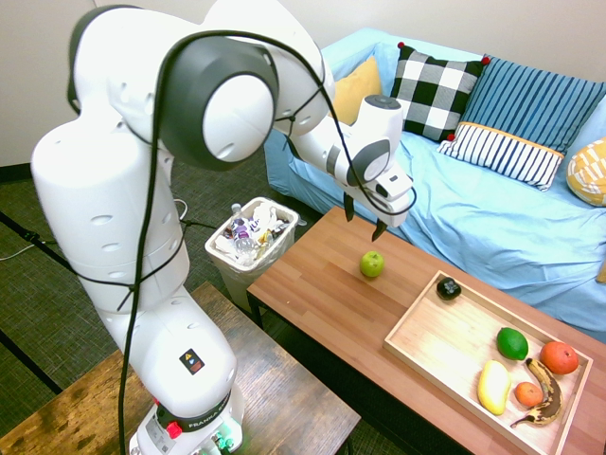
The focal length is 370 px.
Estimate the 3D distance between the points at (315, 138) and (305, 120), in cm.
21.3
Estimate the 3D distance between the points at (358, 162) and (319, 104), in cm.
20.0
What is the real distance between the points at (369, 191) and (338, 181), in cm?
10.2
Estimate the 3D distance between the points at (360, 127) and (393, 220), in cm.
22.6
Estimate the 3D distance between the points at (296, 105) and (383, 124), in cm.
26.5
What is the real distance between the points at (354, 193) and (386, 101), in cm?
24.5
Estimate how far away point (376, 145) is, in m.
0.649
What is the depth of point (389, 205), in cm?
77.2
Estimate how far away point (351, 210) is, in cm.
92.5
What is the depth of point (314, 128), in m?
0.679
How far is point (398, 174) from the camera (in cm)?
75.8
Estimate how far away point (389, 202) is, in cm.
75.8
